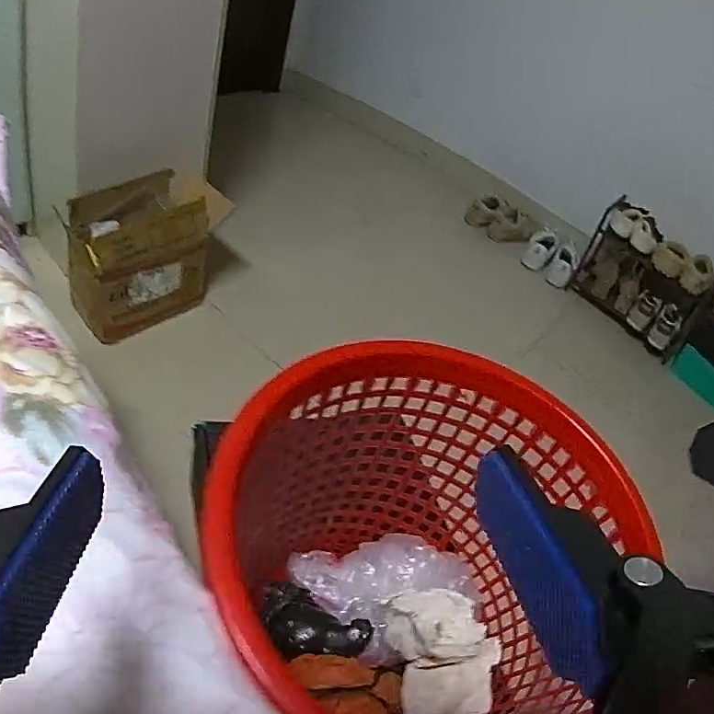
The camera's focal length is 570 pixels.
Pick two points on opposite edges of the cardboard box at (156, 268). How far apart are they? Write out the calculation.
True span ≈ 29.7 cm
Edges: (129, 181), (171, 316)
Span in pixels = √((171 - 129)² + (316 - 181)²) = 141 px
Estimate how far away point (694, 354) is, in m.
1.305
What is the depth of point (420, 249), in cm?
159.9
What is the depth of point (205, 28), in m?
1.009
